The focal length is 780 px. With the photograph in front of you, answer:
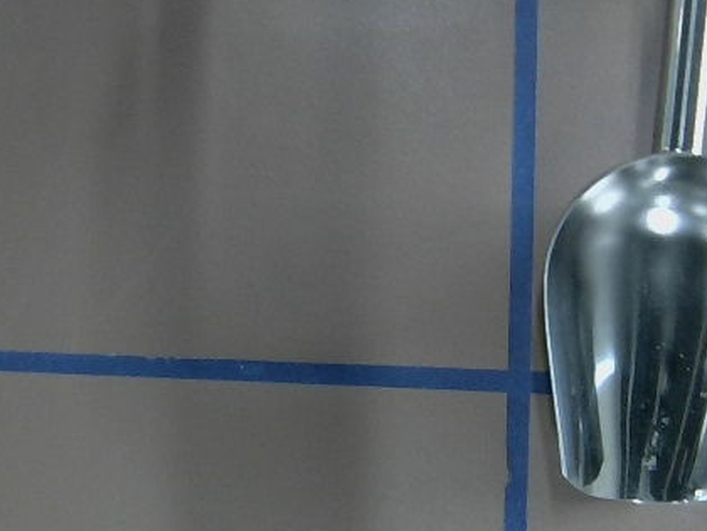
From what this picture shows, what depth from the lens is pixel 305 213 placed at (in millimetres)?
363

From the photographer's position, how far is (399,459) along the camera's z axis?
35.2cm

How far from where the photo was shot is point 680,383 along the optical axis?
0.321m

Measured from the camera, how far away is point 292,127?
366 millimetres

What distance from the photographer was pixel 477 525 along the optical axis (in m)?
0.348

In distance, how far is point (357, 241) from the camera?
0.360 meters

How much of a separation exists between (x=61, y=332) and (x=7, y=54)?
14.0 cm

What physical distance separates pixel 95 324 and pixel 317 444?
0.393 feet

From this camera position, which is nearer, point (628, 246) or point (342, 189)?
point (628, 246)

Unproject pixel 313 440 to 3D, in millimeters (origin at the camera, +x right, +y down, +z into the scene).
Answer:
(-18, 80, 355)

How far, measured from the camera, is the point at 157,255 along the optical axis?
36.6cm

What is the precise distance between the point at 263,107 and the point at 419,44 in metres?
0.078

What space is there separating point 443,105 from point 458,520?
0.188m

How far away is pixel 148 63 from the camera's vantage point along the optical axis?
37.3 centimetres

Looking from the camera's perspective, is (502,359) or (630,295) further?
(502,359)

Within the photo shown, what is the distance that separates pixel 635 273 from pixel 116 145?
0.241 meters

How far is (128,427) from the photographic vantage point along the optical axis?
0.361 meters

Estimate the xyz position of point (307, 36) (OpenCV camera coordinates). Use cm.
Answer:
(-2.2, -10.8, 36.9)

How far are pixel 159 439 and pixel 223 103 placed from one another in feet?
0.529

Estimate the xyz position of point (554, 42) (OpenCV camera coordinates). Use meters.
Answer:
(0.091, -0.101, 0.361)
